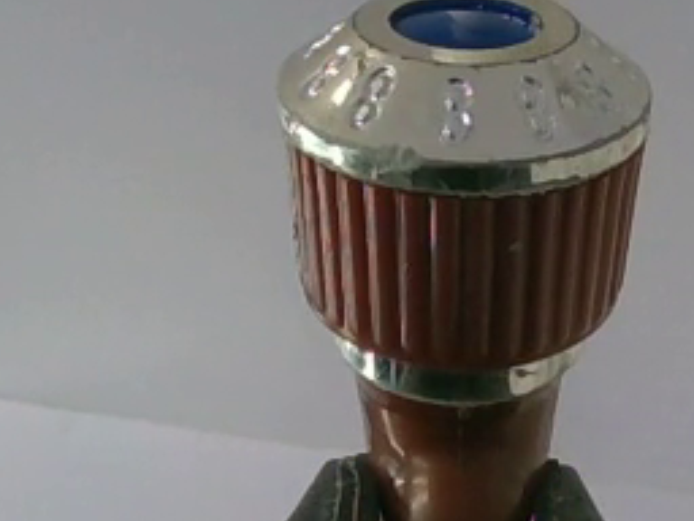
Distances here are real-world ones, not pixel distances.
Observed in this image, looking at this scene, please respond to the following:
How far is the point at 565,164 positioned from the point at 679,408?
31.62 inches

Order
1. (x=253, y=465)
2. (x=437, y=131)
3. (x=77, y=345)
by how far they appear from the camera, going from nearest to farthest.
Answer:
1. (x=437, y=131)
2. (x=77, y=345)
3. (x=253, y=465)

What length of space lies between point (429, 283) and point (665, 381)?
0.77 metres

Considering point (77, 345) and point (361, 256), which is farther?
point (77, 345)

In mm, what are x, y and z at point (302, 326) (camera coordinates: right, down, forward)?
(-32, 52, 826)

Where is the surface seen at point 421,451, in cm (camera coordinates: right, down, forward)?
(0.9, 2.2, 12.0)

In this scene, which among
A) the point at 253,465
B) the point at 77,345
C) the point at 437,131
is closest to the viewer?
the point at 437,131

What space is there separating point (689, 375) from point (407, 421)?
74.0 centimetres

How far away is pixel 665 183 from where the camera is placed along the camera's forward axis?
63.8 cm

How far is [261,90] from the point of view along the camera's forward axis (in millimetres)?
615

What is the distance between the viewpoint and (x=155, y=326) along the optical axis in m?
0.87

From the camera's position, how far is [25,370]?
0.98 meters

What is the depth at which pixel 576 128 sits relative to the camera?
0.324ft

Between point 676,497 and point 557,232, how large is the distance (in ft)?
3.08

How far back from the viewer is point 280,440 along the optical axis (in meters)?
1.01

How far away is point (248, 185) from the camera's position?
691mm

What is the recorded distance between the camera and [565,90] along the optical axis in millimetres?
102

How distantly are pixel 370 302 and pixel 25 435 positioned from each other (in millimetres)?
975

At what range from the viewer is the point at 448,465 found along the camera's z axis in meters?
0.12

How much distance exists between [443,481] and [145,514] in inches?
35.38

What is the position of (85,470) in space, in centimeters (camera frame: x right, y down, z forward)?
(-23.6, 19.3, 100.2)

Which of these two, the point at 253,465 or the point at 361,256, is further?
the point at 253,465
